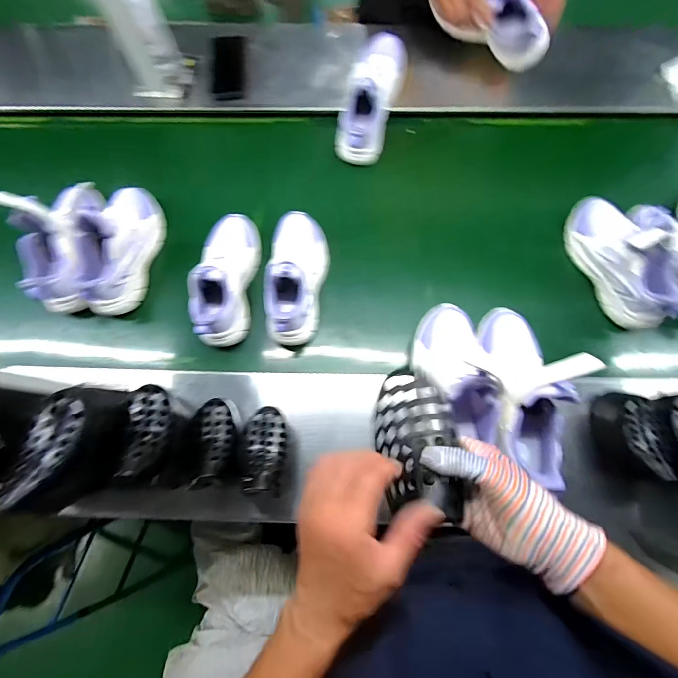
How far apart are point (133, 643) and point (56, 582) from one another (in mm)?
331

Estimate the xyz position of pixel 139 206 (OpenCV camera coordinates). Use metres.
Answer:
(-0.377, -0.251, 0.704)

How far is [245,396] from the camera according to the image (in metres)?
0.66

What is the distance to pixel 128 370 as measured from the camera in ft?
2.26

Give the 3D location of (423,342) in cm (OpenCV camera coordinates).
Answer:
(13.9, 0.6, 61.6)

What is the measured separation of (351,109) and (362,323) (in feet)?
1.35

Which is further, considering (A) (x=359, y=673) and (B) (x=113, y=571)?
(B) (x=113, y=571)

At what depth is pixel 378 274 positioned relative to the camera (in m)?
0.73

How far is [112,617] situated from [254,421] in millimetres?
1214

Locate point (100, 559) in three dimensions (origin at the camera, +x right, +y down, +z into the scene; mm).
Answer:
(-769, 712, 1199)

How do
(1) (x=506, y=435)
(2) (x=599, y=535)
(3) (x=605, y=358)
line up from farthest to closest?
(3) (x=605, y=358) → (1) (x=506, y=435) → (2) (x=599, y=535)

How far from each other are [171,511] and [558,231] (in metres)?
0.85

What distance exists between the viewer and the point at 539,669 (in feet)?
0.76

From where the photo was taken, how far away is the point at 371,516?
30.5cm

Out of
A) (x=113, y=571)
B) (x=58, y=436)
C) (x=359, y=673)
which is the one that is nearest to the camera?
(x=359, y=673)

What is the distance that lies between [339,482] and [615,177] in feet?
2.74

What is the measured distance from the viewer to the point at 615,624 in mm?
287

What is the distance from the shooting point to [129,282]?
0.68 metres

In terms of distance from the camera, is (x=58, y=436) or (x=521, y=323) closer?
(x=58, y=436)

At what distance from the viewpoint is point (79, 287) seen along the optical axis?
0.62 metres

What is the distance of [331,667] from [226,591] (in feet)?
3.01

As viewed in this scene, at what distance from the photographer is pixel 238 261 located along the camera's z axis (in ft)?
2.11
